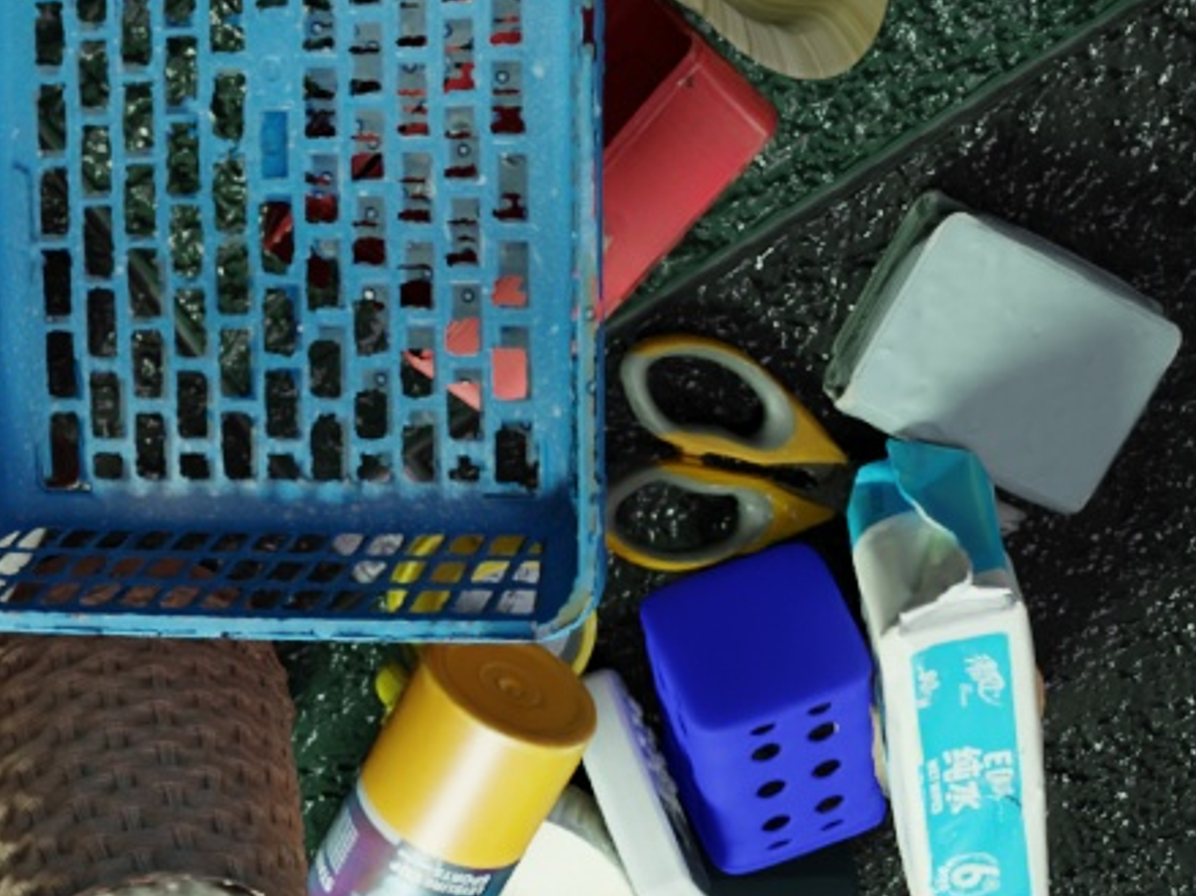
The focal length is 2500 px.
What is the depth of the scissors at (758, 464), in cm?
107.4
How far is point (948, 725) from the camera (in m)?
1.14
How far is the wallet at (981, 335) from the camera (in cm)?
105.2
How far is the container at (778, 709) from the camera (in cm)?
107.2
